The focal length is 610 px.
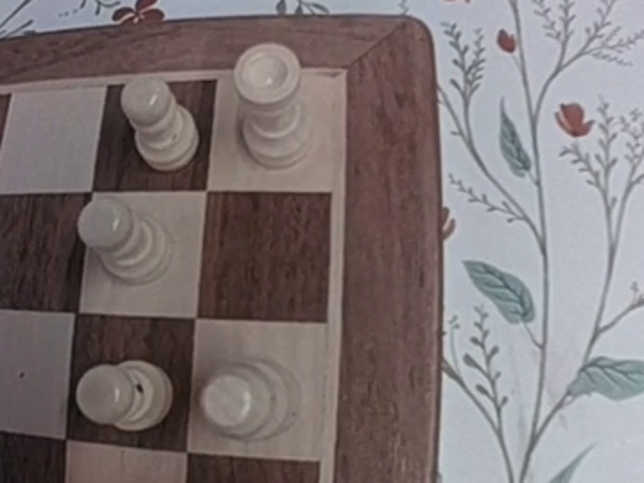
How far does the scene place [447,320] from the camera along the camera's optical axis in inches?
6.25

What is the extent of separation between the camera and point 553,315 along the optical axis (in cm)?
15.8

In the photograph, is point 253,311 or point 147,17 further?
point 147,17

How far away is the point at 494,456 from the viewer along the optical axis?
0.149 meters

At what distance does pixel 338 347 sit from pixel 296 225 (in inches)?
1.16

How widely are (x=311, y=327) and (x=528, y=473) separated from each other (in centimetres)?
7.2

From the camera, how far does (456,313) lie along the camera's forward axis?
159mm

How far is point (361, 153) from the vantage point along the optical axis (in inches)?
5.73

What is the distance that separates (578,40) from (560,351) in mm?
98

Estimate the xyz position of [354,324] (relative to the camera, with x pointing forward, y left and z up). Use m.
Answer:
(0.135, -0.007, -0.018)

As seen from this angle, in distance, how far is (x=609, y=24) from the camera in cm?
18.1

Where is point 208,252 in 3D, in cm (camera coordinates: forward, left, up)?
(14.0, 2.6, -0.2)

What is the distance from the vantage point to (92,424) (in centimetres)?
13.0

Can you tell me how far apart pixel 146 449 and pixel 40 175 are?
75 millimetres

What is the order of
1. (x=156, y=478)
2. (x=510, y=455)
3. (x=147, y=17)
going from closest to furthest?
(x=156, y=478)
(x=510, y=455)
(x=147, y=17)

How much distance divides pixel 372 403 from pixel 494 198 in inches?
2.77

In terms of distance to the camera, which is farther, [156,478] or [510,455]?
[510,455]

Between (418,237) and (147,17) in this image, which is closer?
(418,237)

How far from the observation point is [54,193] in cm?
14.5

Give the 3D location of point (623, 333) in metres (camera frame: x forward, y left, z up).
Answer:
(0.156, -0.084, -0.024)

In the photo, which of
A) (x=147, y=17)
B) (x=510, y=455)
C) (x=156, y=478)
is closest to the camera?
(x=156, y=478)

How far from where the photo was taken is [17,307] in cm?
13.8

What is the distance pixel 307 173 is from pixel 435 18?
0.078 m
